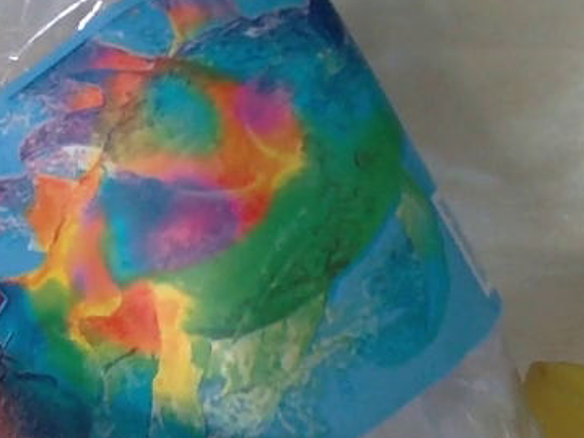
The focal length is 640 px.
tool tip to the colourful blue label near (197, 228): 3.9 centimeters
